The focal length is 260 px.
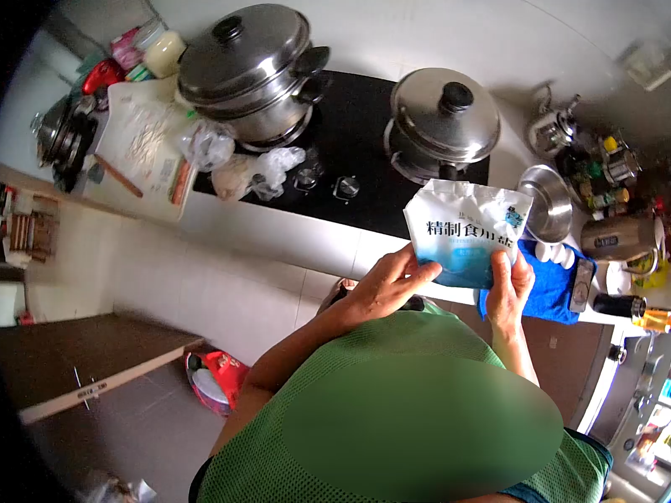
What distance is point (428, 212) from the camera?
0.237 metres

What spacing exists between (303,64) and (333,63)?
35.4 centimetres

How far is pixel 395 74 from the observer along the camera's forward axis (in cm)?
56.3

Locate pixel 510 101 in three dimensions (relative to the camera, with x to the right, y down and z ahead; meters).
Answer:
(0.460, -0.410, 0.491)

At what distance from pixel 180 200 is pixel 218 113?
284 millimetres

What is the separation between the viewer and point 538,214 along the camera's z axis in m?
0.507

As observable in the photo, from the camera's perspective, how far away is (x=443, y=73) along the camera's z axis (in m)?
0.362

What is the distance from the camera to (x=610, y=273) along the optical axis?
442mm

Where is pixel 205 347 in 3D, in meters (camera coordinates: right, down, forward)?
(-0.747, 0.540, 1.260)

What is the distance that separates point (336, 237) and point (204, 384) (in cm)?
107.1

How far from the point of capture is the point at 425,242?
262 mm

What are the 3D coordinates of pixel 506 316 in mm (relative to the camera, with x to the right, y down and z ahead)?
(191, 77, 240)

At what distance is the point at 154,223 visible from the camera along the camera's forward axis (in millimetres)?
641

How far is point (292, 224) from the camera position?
1.880ft

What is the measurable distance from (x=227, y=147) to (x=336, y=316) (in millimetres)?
462

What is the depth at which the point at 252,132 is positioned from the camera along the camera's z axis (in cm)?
50.4

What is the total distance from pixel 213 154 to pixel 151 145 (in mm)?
351

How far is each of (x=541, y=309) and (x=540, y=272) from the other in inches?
3.93
